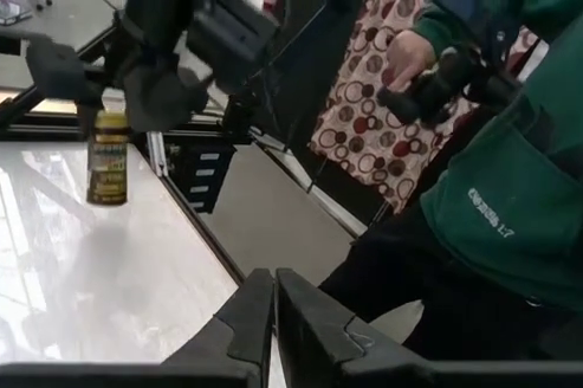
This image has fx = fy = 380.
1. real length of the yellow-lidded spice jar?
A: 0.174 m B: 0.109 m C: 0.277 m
B
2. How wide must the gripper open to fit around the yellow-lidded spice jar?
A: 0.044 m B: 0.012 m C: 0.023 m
A
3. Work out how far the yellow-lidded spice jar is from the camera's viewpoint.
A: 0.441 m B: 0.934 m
A
